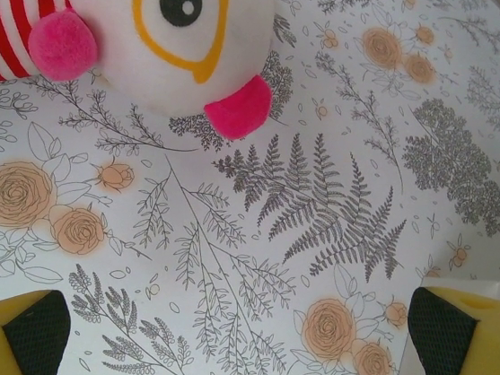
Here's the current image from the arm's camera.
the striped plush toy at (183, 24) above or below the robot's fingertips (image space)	above
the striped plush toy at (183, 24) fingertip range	12.9 centimetres
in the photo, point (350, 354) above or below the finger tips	below
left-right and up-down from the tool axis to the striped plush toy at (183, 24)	left 2.5 centimetres, up 6.5 centimetres
